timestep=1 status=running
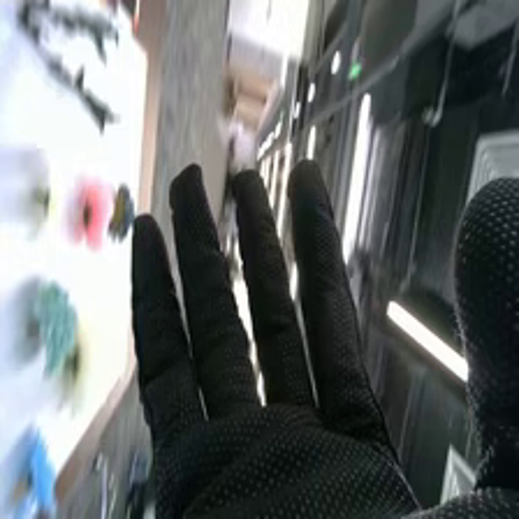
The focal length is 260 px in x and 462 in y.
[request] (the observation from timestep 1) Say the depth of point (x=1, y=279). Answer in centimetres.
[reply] 20.2 centimetres
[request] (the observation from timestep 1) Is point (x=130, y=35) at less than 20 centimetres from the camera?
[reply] No
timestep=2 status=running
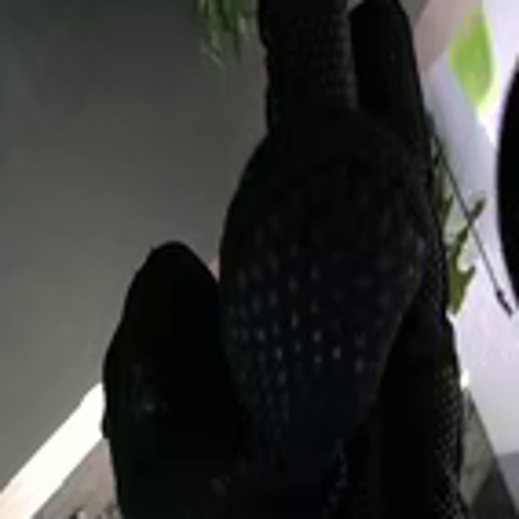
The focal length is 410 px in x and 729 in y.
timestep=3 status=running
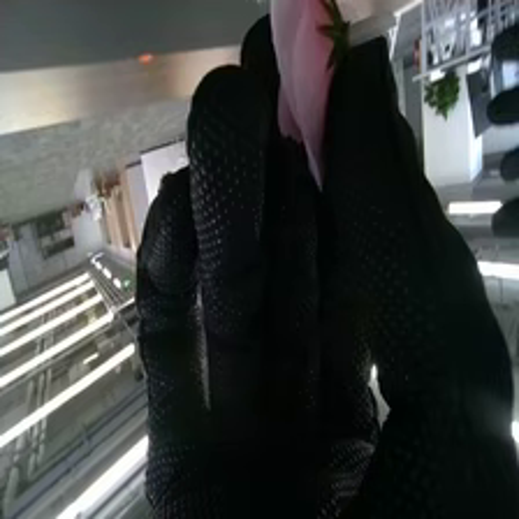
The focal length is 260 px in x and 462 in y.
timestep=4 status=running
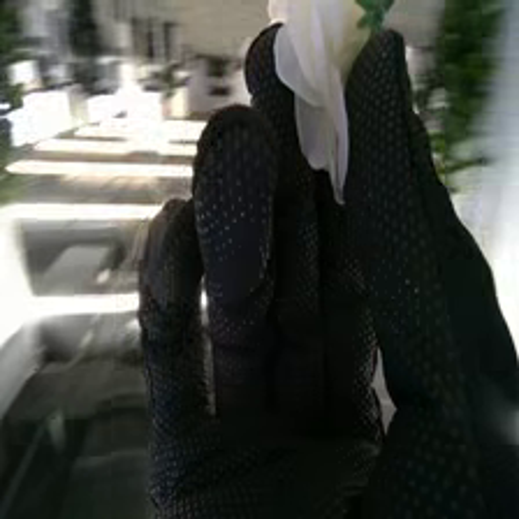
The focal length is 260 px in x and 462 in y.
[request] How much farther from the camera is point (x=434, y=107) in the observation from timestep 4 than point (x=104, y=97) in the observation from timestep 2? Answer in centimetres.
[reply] 227.8 centimetres
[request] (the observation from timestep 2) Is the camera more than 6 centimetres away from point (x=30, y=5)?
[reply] Yes
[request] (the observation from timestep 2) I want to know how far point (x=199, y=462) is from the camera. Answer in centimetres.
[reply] 7.4 centimetres
